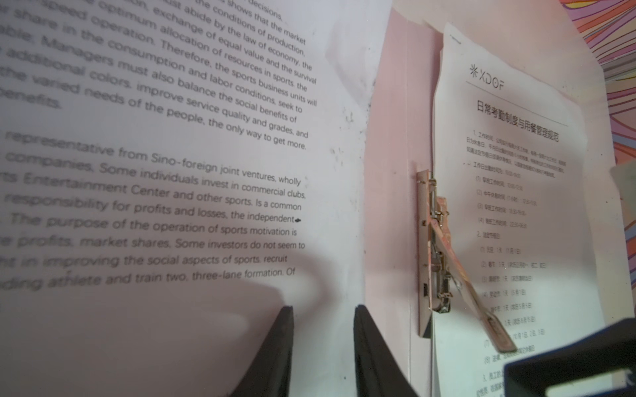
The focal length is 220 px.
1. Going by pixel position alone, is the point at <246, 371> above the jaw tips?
no
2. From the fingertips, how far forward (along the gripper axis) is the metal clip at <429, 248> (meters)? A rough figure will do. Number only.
0.05
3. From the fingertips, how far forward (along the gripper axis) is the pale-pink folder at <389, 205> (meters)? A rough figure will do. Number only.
0.06
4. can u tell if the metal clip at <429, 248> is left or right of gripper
right
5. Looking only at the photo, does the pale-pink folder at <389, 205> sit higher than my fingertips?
yes
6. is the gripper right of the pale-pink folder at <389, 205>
no
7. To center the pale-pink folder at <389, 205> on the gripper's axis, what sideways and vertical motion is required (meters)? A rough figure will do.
right 0.04 and up 0.02
